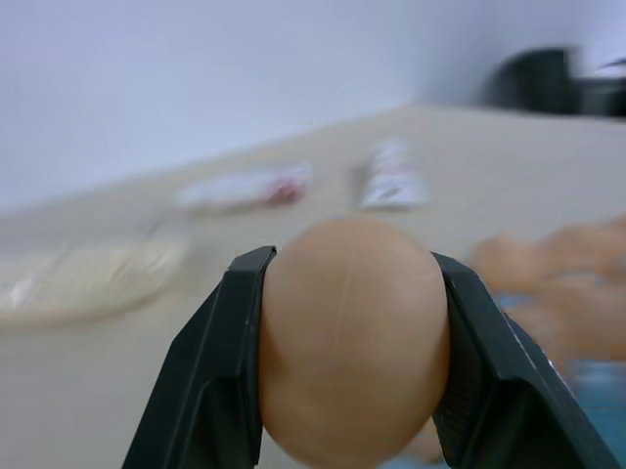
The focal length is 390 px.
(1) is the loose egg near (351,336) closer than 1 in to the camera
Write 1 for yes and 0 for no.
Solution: 0
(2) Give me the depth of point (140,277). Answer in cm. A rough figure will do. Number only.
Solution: 28
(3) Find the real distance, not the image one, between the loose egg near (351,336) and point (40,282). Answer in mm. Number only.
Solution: 312
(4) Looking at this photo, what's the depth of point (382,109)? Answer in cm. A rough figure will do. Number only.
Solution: 83
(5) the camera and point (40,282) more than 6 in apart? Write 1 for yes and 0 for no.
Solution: 1
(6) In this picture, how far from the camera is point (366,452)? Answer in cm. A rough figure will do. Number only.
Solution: 7
